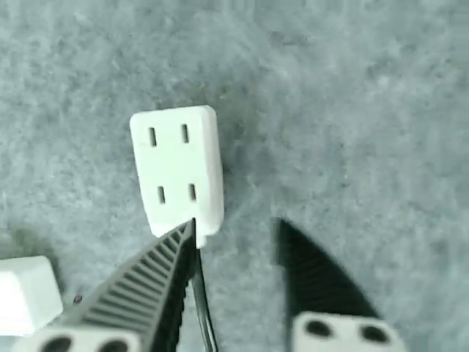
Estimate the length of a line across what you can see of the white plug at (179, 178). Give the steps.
Physical span: about 3.4 cm
Endpoints: (139, 183), (222, 174)
Apparent span = sqrt((222 - 139)^2 + (183 - 174)^2) = 83 px
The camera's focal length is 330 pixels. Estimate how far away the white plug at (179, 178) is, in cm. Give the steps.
Depth = focal length * physical span / apparent span = 330 * 3.4 / 83 = 13.5 cm
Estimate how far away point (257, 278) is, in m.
0.148
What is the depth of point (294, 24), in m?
0.122
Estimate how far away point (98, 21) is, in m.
0.131
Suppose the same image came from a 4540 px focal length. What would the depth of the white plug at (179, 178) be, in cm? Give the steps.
Depth = focal length * physical span / apparent span = 4540 * 3.4 / 83 = 186.0 cm
